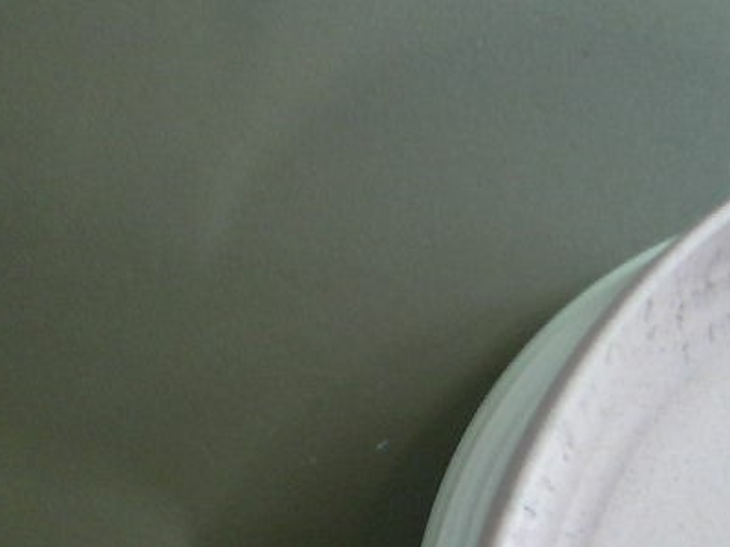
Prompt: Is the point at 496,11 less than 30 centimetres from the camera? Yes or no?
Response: yes

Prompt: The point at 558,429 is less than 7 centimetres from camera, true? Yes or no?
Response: no

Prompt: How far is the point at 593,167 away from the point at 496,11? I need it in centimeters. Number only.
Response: 5.2

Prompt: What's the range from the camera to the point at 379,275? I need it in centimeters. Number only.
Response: 22.7

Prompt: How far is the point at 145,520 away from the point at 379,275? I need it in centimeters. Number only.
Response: 8.6

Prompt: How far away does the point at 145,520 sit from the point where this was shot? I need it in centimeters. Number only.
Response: 21.1

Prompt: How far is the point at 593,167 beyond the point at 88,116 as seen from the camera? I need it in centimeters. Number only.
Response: 3.5

